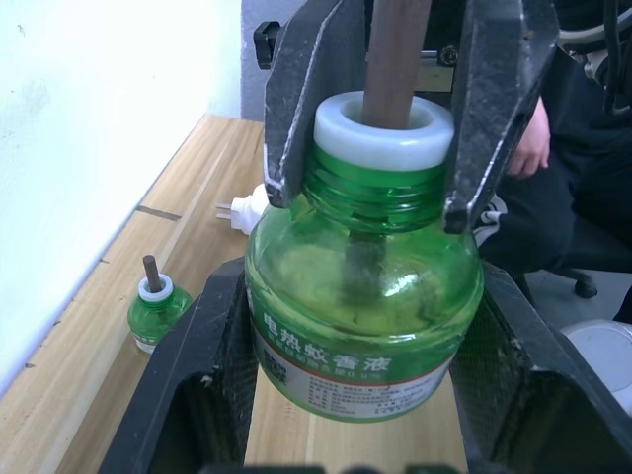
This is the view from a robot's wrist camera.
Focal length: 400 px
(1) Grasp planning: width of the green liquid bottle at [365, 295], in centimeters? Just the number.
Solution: 4.0
